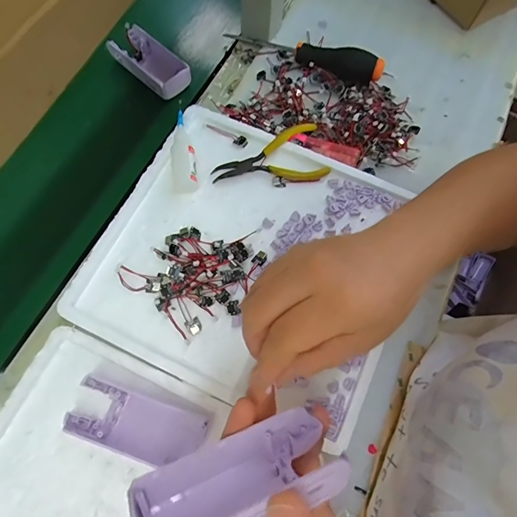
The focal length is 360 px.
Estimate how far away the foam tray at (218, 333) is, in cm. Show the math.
Opposite edges: (109, 224), (380, 355)
True size across the view ≈ 28.1 cm
Apparent size = √((380 − 109)² + (355 − 224)²) = 301 px
Depth = focal length × true size / apparent size = 360 × 28.1 / 301 = 33.6 cm
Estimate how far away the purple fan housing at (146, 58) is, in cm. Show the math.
Opposite edges: (110, 39), (178, 95)
True size across the view ≈ 10.5 cm
Apparent size = √((178 − 110)² + (95 − 39)²) = 88 px
Depth = focal length × true size / apparent size = 360 × 10.5 / 88 = 43.0 cm
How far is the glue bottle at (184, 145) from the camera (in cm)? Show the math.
Opposite edges: (180, 106), (191, 192)
True size across the view ≈ 8.9 cm
Apparent size = √((191 − 180)² + (192 − 106)²) = 87 px
Depth = focal length × true size / apparent size = 360 × 8.9 / 87 = 36.8 cm
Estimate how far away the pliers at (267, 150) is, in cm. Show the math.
Opposite edges: (211, 173), (330, 168)
True size across the view ≈ 12.2 cm
Apparent size = √((330 − 211)² + (173 − 168)²) = 119 px
Depth = focal length × true size / apparent size = 360 × 12.2 / 119 = 36.9 cm
